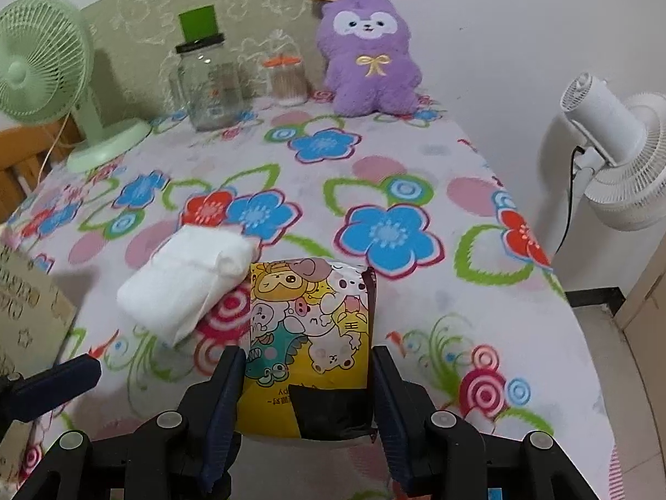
Which of these two is further from the camera: the green desk fan, the cartoon-printed soft pack? Tell me briefly.
The farther one is the green desk fan.
Can you measure the green desk fan at (45, 75) to the cartoon-printed soft pack at (308, 333)? Report lengths in centimeters. Roughly is fine. Tell me briefly.
It comes to 49 centimeters.
What's the depth to the green lid? Report lengths in centimeters. Roughly is fine. Tell me briefly.
Maybe 35 centimeters.
Find the distance between the purple plush toy and the camera. Report lengths in centimeters. Roughly is fine. Tell me briefly.
Depth: 38 centimeters.
From the green lid at (198, 24), how far is the purple plush toy at (369, 53)? Report lengths in centimeters. Roughly is fine. Tell me briefly.
My estimate is 23 centimeters.
Please check if the cartoon-printed soft pack's width goes beyond 3 centimeters.
yep
